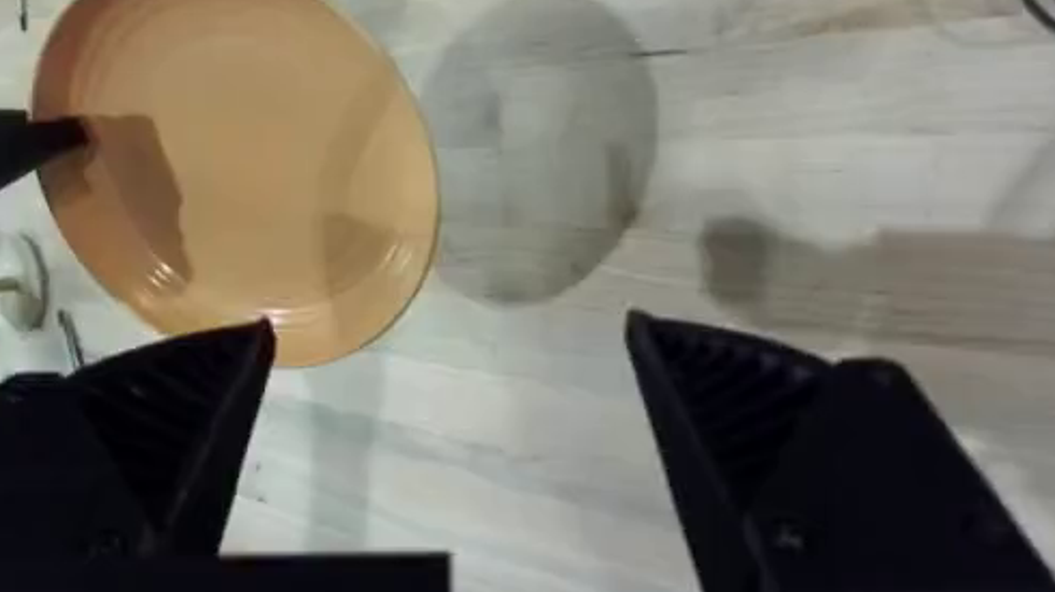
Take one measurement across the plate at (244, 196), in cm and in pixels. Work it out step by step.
Actual size ~ 17.1 cm
Edges: (33, 99), (438, 212)
Size in the image = sqrt((438 - 33)**2 + (212 - 99)**2) = 420 px
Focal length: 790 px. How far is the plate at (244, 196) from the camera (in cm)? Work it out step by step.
Distance = focal length * actual size / size in the image = 790 * 17.1 / 420 = 32.2 cm
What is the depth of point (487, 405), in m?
0.490
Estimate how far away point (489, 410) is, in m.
0.489
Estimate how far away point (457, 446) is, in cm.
50.8
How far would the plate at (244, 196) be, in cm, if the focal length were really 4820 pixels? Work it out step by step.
Distance = focal length * actual size / size in the image = 4820 * 17.1 / 420 = 196.2 cm
